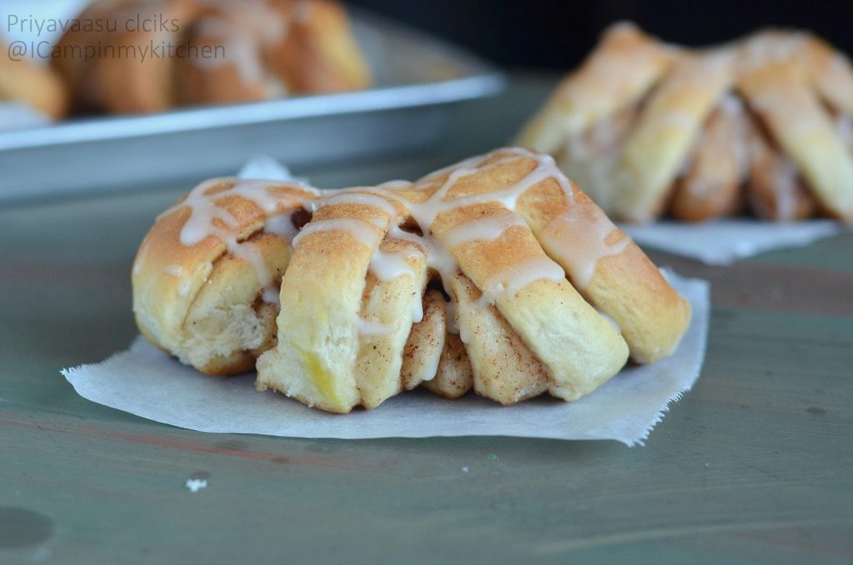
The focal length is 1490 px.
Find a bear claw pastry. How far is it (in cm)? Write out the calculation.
Pixel: (406, 285)
Endpoints: (133, 281), (687, 307)
Apparent size = √((687 − 133)² + (307 − 281)²) = 555 px
Actual size ≈ 12.1 cm
Distance = focal length × actual size ÷ apparent size = 1490 × 12.1 ÷ 555 = 32.5 cm
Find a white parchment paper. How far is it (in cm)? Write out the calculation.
Pixel: (405, 412)
Endpoints: (82, 396), (697, 376)
Apparent size = √((697 − 82)² + (396 − 376)²) = 615 px
Actual size ≈ 13.3 cm
Distance = focal length × actual size ÷ apparent size = 1490 × 13.3 ÷ 615 = 32.2 cm
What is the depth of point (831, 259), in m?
0.440
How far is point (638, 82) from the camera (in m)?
0.475
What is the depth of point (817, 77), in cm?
47.8
